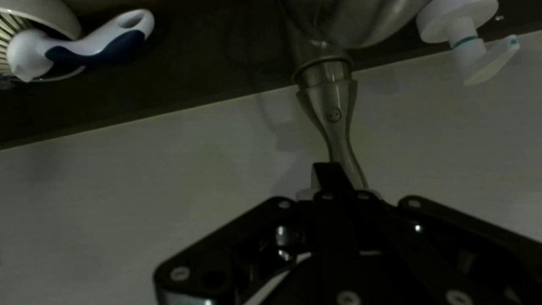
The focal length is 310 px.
- range the lever @ (336, 127) to the spot at (185, 88): 20.5 cm
- range the spot at (464, 135) to the spot at (165, 145): 34.4 cm
- range the spot at (343, 70) to the spot at (259, 147): 15.9 cm
